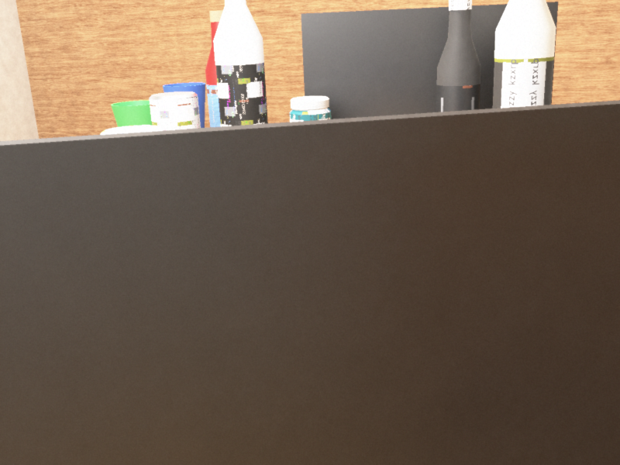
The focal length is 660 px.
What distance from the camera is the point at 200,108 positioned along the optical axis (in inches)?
48.03

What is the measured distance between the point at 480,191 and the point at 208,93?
682 mm

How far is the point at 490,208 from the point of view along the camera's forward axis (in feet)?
1.731

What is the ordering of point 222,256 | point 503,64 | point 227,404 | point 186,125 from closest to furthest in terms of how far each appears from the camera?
point 222,256 < point 227,404 < point 503,64 < point 186,125

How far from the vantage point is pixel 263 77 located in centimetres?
102.8

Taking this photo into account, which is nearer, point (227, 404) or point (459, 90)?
point (227, 404)

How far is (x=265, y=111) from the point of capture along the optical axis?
1045 mm

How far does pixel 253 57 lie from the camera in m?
1.003

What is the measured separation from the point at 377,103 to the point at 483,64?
0.170 m

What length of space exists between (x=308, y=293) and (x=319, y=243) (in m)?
0.042

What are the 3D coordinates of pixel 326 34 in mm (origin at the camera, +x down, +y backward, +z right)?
(-305, -1015, 26)

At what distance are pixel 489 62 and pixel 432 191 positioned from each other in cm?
56.5

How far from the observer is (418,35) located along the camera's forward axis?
1.000 meters

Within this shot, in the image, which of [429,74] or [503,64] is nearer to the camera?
[503,64]

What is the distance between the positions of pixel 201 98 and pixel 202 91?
1.3 cm

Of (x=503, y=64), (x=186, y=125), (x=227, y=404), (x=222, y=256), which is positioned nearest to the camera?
(x=222, y=256)

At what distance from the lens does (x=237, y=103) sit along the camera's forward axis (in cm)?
101.6

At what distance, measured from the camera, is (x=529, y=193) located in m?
0.529

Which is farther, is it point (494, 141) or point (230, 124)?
point (230, 124)

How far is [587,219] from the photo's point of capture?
0.545m

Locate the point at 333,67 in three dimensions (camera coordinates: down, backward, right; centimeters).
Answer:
(-25.8, -102.8, 3.7)

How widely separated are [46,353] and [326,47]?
2.230 feet

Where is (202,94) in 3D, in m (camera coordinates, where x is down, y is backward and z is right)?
(-0.254, -1.218, -0.198)
